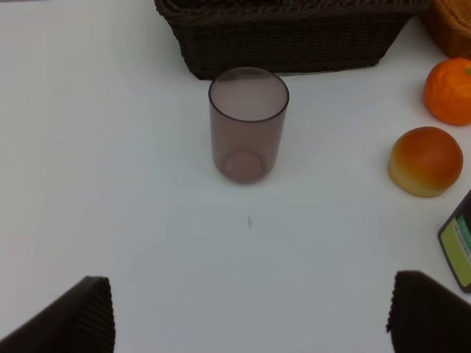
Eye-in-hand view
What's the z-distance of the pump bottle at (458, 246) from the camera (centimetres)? The pump bottle at (458, 246) sits about 36.6 cm away.
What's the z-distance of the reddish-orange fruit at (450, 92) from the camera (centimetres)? The reddish-orange fruit at (450, 92) sits about 47.0 cm away.
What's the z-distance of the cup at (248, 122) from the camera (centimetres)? The cup at (248, 122) sits about 35.2 cm away.
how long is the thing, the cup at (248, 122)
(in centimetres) Around 10.7 cm, longest side.
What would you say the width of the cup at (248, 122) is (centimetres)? I'd say 6.2 cm.
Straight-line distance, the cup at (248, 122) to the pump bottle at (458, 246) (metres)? Roughly 0.198 m.
